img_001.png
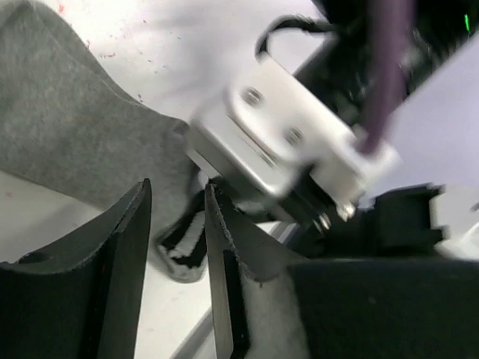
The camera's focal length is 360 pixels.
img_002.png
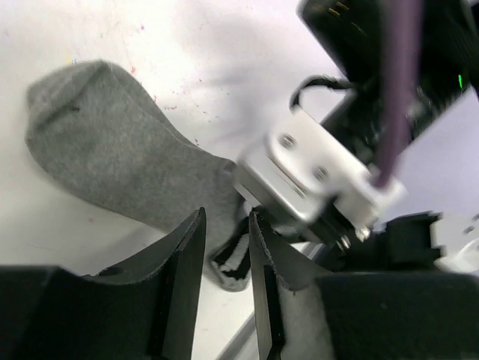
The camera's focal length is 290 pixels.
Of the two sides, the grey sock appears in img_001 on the left.
